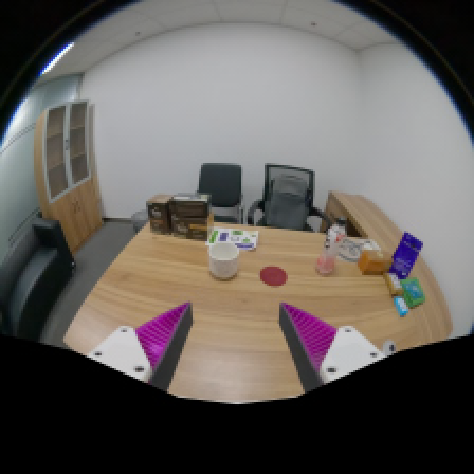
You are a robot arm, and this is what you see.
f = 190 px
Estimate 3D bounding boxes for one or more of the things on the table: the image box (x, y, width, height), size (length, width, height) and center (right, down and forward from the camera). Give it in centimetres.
white mug: [209, 243, 30, 36], [8.6, 8.5, 8.9], [-4.0, 7.7, 56.3] cm

